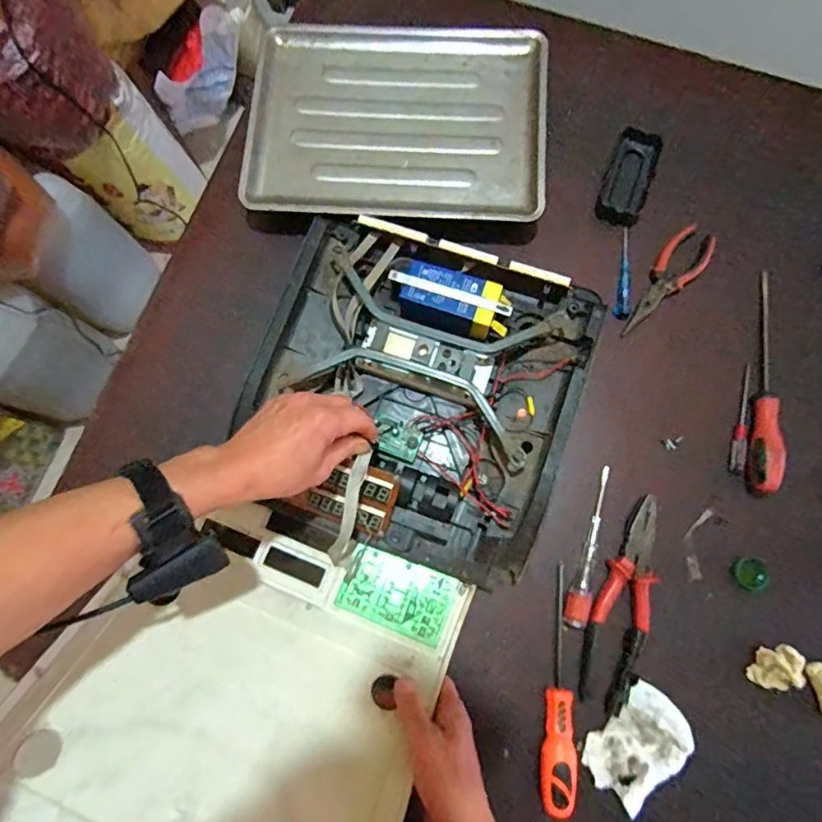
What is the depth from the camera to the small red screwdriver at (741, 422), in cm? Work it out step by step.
Edges: (750, 364), (734, 474)
Actual span parallel to the image plane ≈ 11.9 cm
Span in the image = √((750 − 734)² + (474 − 364)²) = 111 px
Focal length ≈ 540 px
Distance = focal length × actual span / span in the image = 540 × 11.9 / 111 = 57.9 cm
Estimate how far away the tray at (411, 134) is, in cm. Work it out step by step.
Edges: (247, 121), (546, 129)
Actual span parallel to the image plane ≈ 35.2 cm
Span in the image = √((546 − 247)² + (129 − 121)²) = 299 px
Distance = focal length × actual span / span in the image = 540 × 35.2 / 299 = 63.6 cm
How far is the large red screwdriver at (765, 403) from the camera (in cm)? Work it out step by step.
Edges: (768, 275), (752, 493)
Actual span parallel to the image plane ≈ 23.4 cm
Span in the image = √((768 − 752)² + (493 − 275)²) = 219 px
Distance = focal length × actual span / span in the image = 540 × 23.4 / 219 = 57.7 cm
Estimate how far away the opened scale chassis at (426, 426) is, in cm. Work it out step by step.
Edges: (264, 335), (565, 447)
Actual span parallel to the image plane ≈ 33.3 cm
Span in the image = √((565 − 264)² + (447 − 335)²) = 321 px
Distance = focal length × actual span / span in the image = 540 × 33.3 / 321 = 56.0 cm
